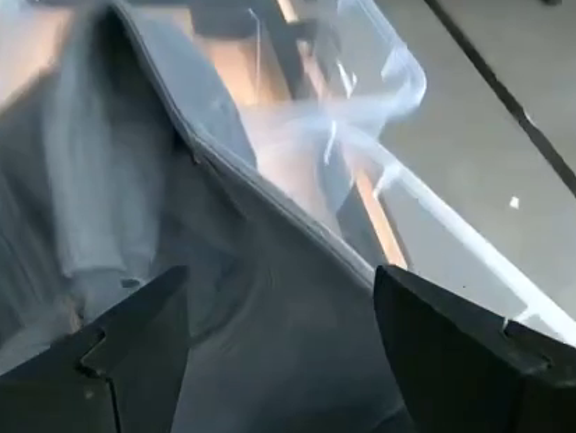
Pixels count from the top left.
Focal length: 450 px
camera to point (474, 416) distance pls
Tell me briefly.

From where the picture was taken, point (474, 416) is about 2.8 inches away.

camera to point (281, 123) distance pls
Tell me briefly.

From where the picture was taken, point (281, 123) is about 10.1 inches away.

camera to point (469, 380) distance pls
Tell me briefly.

From where the picture was taken, point (469, 380) is about 2.9 inches away.

